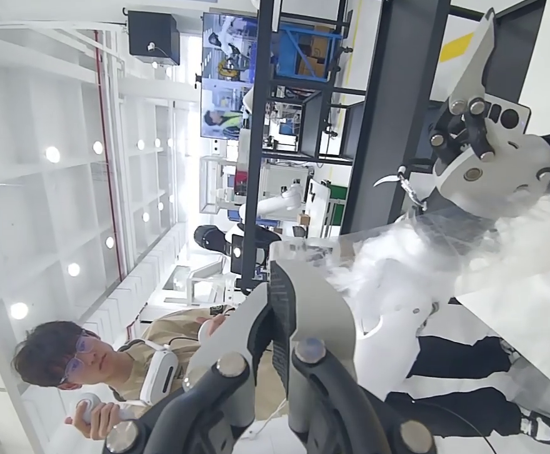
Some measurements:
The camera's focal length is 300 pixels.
Estimate how far from the lens point (502, 76) is. 32.6 in
What's the as-the-crow-flies distance from point (382, 119) to point (388, 377)? 26.2 in
Of point (382, 119) and point (544, 276), which lies nearer to the camera? point (544, 276)
Compute the norm of the vector from point (536, 102) to point (451, 199). 16.3 in
